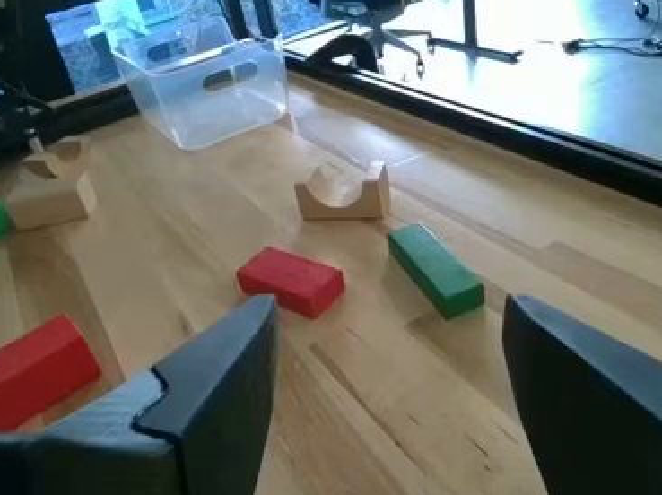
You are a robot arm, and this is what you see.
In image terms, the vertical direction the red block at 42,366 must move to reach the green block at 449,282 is up.
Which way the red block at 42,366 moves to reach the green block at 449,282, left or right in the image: right.
